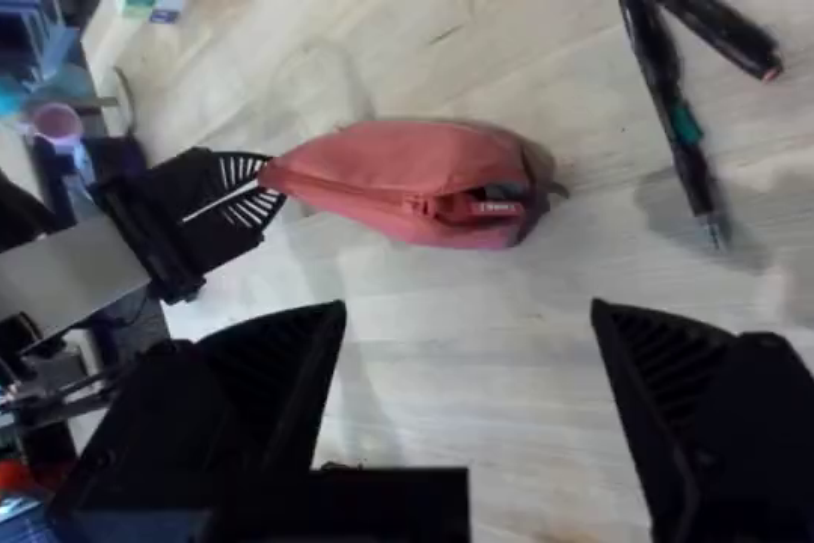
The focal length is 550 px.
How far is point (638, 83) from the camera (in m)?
0.305
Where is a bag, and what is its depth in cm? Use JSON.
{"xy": [431, 181], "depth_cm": 32.7}
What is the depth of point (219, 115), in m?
0.655
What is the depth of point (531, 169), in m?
0.368
